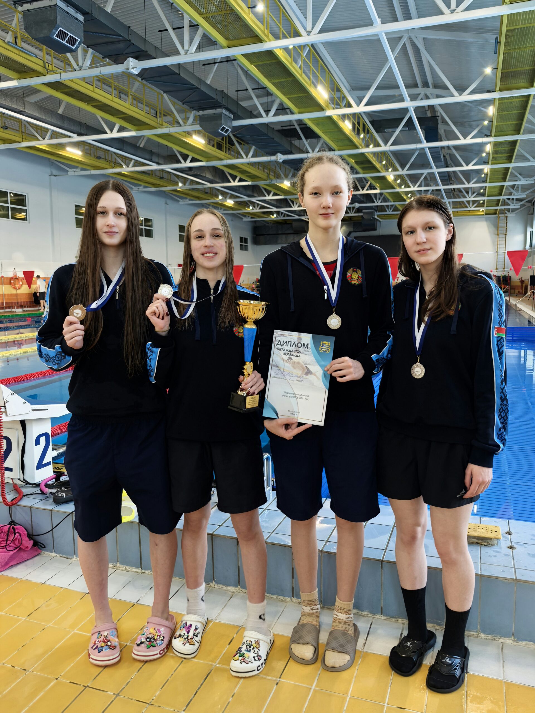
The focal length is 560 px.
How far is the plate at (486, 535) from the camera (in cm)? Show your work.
Edge pixels: (467, 532), (501, 536)
Physical size: about 15.5 cm
Apparent size = sqrt((501 - 467)^2 + (536 - 532)^2) = 34 px
Distance = focal length * physical size / apparent size = 560 * 15.5 / 34 = 255.3 cm
